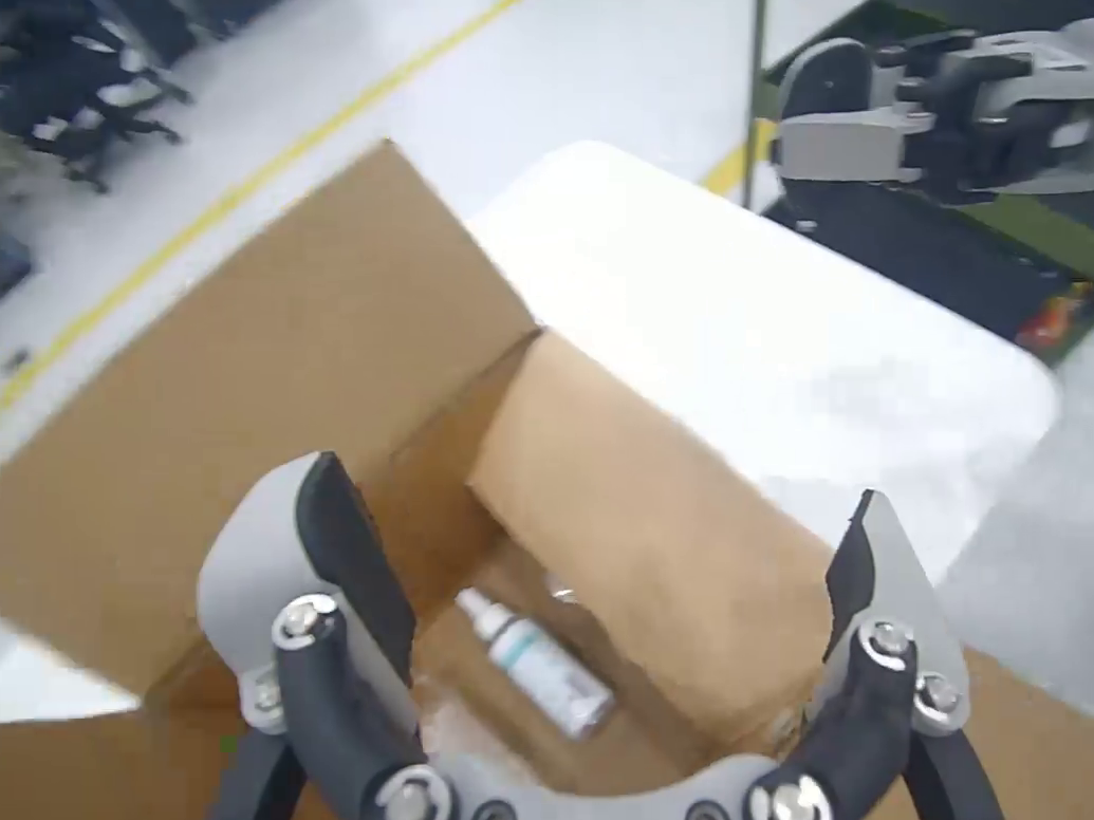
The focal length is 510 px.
How wide must the gripper open to fit around the spray bottle? Answer: 4.1 centimetres
Say the depth of the spray bottle. Answer: 34.9 centimetres
